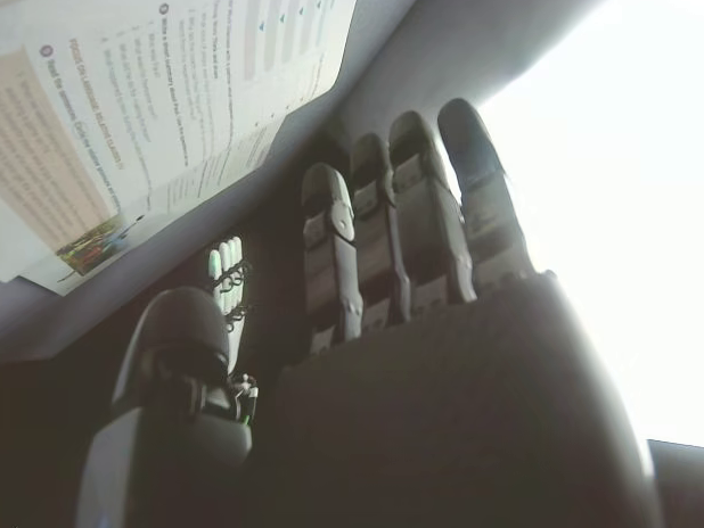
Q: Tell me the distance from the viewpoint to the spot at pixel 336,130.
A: 57.7 cm.
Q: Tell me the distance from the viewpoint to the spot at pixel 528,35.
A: 34.2 cm.
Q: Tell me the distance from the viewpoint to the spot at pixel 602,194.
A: 38.5 cm.
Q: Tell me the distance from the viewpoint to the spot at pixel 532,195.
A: 43.2 cm.
